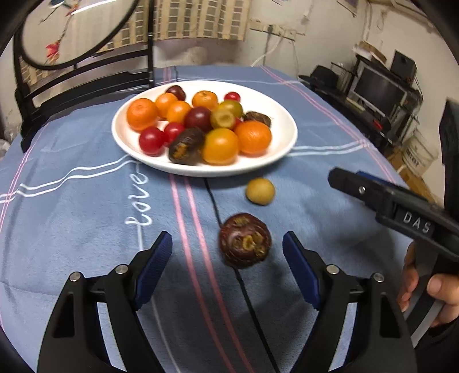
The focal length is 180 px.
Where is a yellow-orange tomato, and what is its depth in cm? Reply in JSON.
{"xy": [220, 149], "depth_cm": 17.1}
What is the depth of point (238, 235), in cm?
12.0
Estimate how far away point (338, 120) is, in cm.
32.3
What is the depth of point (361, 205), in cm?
18.6
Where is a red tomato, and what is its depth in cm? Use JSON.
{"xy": [152, 139], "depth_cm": 16.8}
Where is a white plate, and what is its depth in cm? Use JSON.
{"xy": [284, 130], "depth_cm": 23.4}
